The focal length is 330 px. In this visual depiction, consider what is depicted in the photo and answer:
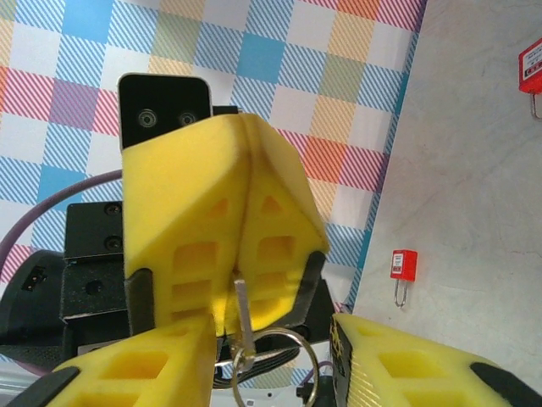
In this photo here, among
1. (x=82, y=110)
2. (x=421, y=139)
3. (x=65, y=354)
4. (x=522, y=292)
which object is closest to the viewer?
(x=65, y=354)

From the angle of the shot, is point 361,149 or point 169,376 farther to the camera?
point 361,149

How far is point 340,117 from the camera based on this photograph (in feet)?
2.332

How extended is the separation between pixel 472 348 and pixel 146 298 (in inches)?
15.86

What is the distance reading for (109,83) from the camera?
66.8cm

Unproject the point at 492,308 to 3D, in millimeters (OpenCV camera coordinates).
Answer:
(237, 109, 346)

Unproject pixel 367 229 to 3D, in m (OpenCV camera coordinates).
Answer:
(0.223, 0.055, 0.740)

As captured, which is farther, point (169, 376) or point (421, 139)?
point (421, 139)

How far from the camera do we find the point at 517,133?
360 millimetres

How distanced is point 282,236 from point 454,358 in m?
0.043

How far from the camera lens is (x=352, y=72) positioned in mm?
703

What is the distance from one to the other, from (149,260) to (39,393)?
0.028 m

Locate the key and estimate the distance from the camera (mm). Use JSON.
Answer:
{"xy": [240, 306], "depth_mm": 84}

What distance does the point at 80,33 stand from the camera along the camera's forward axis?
65.5cm

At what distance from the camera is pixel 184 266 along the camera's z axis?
74 millimetres

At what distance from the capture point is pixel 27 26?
64.8cm

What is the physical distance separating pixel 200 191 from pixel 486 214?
0.413 metres

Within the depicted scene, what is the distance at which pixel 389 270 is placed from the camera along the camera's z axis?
57.7 cm
